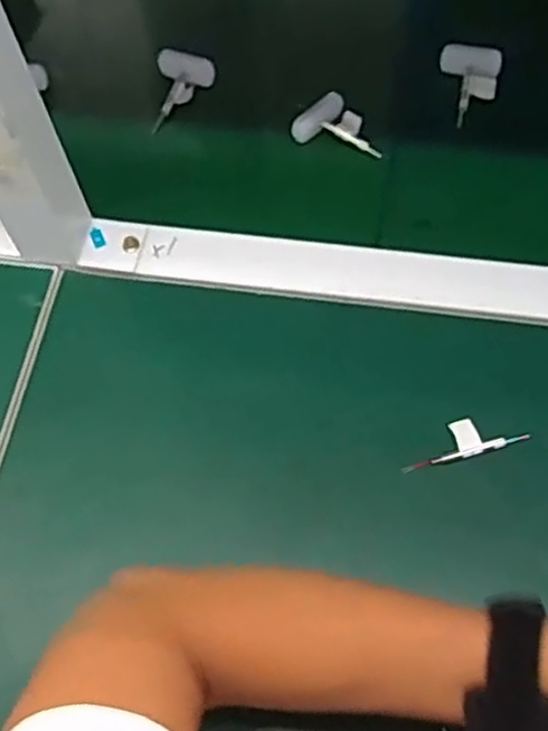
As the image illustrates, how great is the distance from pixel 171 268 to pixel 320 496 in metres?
0.17

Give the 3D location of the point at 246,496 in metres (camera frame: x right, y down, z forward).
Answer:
(-0.018, 0.086, 0.498)

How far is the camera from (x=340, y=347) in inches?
19.78

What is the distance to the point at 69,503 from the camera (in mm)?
461

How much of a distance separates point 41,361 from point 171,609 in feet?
0.72

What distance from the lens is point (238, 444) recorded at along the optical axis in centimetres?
50.1

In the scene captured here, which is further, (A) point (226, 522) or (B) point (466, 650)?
(A) point (226, 522)

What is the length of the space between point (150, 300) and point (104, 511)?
0.14 meters

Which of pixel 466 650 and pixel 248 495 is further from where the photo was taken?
pixel 248 495

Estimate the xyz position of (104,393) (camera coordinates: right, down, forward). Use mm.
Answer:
(-106, 19, 485)

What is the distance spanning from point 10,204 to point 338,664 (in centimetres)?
32.1

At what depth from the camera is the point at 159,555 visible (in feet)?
1.54

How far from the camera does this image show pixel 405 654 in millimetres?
297

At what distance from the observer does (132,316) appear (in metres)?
0.49

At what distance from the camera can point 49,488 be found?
1.500 ft

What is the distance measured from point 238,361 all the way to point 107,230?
4.73 inches

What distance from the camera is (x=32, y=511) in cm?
44.9

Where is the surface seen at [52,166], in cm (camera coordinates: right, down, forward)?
(-12.9, -11.3, 47.2)

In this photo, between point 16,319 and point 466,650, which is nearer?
point 466,650

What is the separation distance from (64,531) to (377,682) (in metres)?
0.23

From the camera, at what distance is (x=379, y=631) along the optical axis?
301 mm
